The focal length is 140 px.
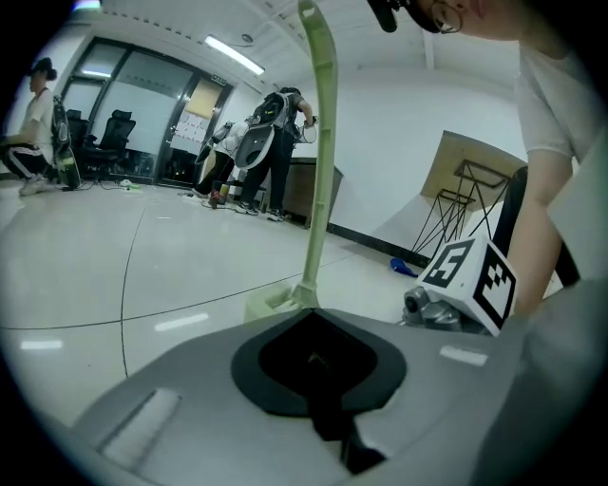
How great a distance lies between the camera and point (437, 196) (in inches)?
38.71

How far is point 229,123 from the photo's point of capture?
1519 millimetres

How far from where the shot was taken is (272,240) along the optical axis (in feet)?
2.37

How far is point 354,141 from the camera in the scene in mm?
1509

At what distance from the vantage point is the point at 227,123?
1.52m

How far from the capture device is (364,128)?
142.7 centimetres

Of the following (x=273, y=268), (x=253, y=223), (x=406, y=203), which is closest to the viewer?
(x=273, y=268)

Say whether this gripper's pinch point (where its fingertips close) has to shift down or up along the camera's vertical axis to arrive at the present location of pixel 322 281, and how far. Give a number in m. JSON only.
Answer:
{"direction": "down", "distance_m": 0.074}

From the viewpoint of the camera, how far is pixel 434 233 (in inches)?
43.16

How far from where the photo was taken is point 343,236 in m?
1.65

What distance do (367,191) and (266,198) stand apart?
1224mm

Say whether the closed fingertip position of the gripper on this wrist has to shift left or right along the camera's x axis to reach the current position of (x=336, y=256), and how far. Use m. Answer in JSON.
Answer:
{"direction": "right", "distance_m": 0.156}

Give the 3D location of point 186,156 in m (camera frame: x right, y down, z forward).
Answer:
(-2.360, -1.664, 2.078)

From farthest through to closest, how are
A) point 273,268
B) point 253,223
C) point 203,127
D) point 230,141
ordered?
point 203,127, point 230,141, point 253,223, point 273,268

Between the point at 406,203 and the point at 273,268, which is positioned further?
the point at 406,203

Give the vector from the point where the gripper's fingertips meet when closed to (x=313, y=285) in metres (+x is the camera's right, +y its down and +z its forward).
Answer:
(0.000, -0.005, 0.040)

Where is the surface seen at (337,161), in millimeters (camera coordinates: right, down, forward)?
(387, -994, 1652)

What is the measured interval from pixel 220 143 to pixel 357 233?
214.5 centimetres

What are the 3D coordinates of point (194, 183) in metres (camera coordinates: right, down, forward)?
(-2.328, -1.181, 2.403)

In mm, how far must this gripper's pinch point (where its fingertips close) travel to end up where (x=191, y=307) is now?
219

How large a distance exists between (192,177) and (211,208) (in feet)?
7.10

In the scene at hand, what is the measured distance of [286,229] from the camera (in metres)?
1.13

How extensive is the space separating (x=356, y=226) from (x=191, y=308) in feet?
5.20

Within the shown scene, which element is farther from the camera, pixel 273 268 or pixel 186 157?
pixel 186 157

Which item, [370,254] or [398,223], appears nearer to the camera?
[370,254]

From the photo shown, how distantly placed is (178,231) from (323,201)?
23.68 inches

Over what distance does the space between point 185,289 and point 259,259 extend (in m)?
0.25
